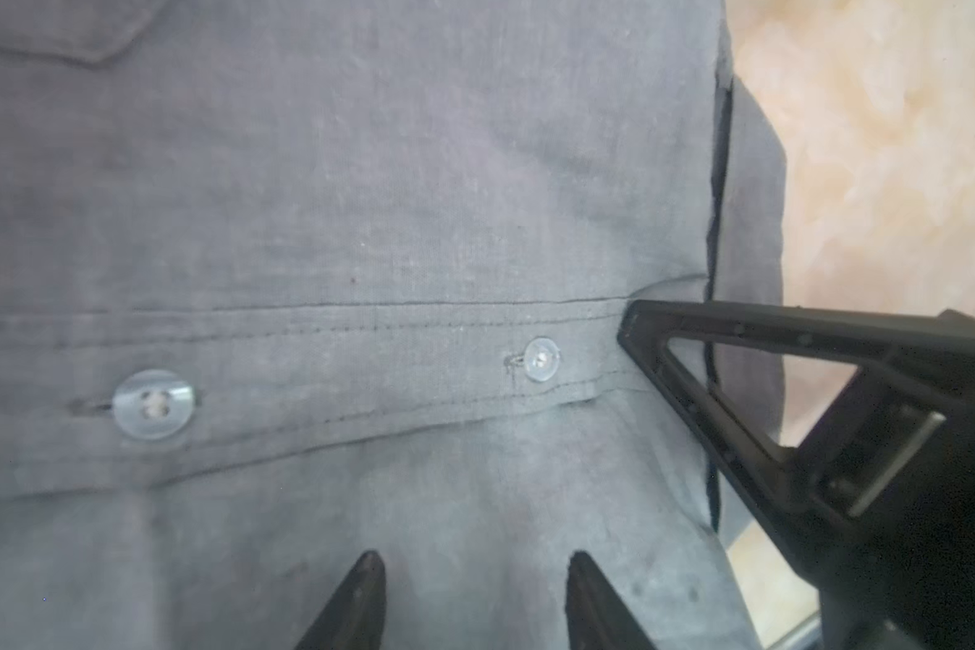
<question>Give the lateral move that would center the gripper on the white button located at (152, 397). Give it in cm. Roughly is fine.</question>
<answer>6 cm left.</answer>
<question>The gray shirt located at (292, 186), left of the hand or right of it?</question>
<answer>Left.</answer>
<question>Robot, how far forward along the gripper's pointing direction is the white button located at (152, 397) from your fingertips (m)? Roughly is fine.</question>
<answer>0.01 m.</answer>
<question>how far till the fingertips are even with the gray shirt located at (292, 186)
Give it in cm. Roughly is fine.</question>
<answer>4 cm.</answer>
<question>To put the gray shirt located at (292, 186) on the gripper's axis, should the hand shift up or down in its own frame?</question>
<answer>Up.</answer>
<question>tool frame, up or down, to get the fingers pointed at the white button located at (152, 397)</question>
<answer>Up.</answer>
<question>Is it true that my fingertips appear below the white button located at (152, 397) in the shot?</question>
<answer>Yes.</answer>
